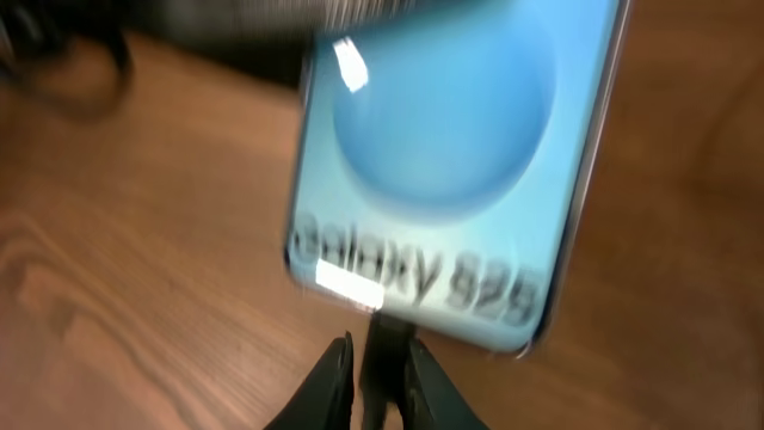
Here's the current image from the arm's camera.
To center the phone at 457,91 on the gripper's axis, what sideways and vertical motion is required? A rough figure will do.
It's 2 centimetres to the right and 6 centimetres up in the gripper's frame.
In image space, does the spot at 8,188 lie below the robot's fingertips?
No.
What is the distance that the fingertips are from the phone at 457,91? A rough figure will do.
Estimated at 6 centimetres.
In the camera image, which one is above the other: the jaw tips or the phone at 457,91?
The phone at 457,91 appears above the jaw tips in the camera image.
